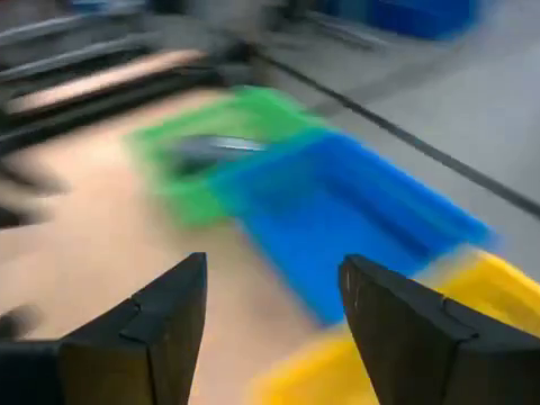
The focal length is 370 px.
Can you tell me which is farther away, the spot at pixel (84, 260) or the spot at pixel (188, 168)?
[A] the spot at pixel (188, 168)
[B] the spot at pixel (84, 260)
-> A
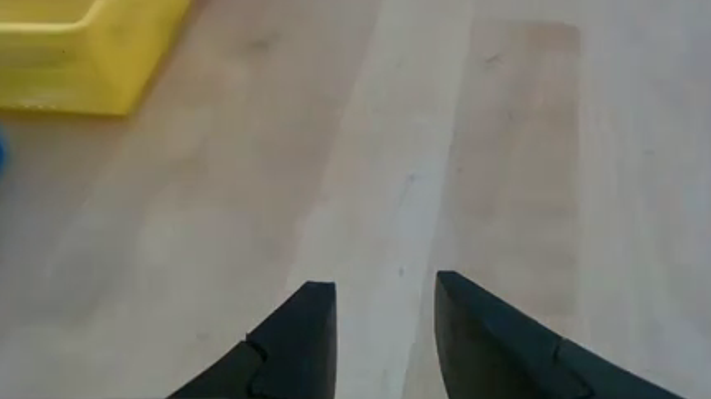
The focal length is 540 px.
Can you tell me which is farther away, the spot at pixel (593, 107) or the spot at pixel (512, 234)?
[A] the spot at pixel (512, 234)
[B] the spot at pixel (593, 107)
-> B
